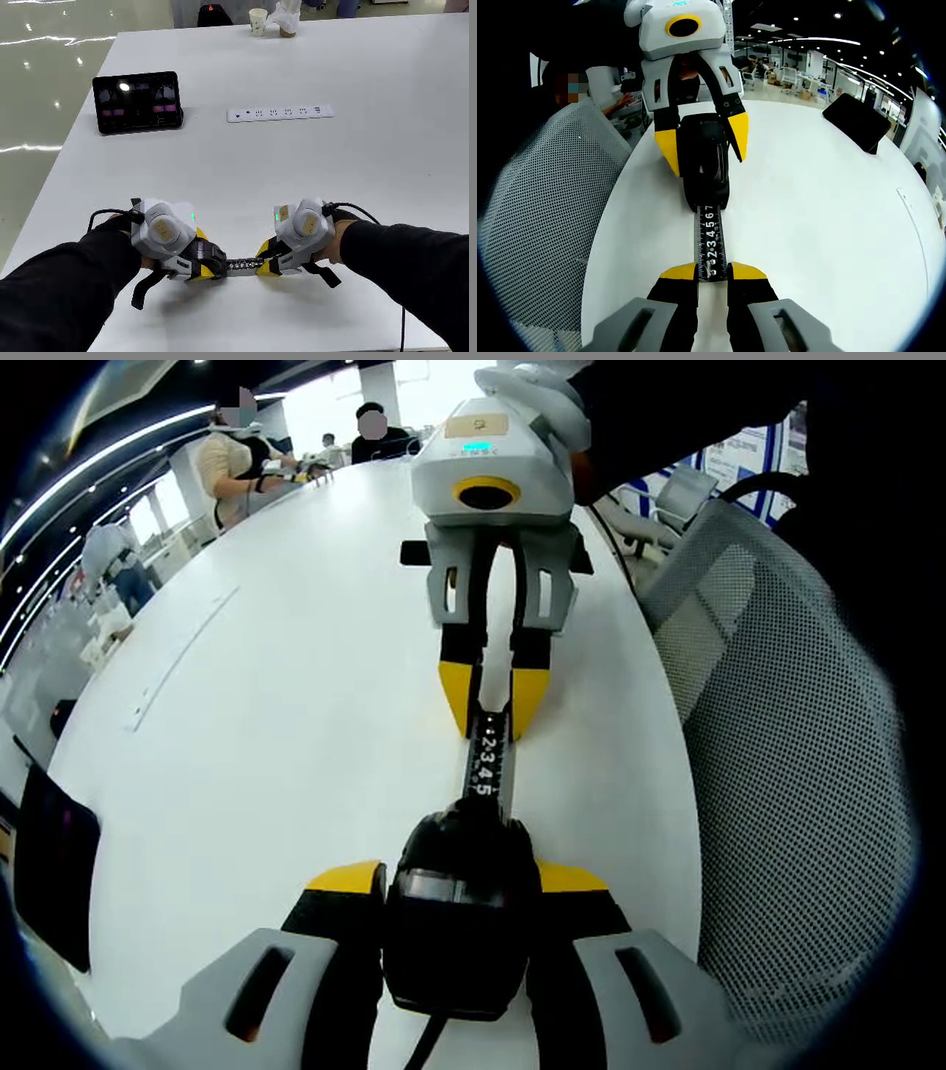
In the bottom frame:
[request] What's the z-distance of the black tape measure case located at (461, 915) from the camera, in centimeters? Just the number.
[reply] 7.9
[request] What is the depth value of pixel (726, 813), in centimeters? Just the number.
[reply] 16.1
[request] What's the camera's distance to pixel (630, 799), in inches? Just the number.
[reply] 7.1
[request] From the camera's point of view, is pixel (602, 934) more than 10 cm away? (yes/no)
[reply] No
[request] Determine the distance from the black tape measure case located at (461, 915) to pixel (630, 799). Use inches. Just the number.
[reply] 5.8
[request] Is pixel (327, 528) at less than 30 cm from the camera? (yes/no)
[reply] No
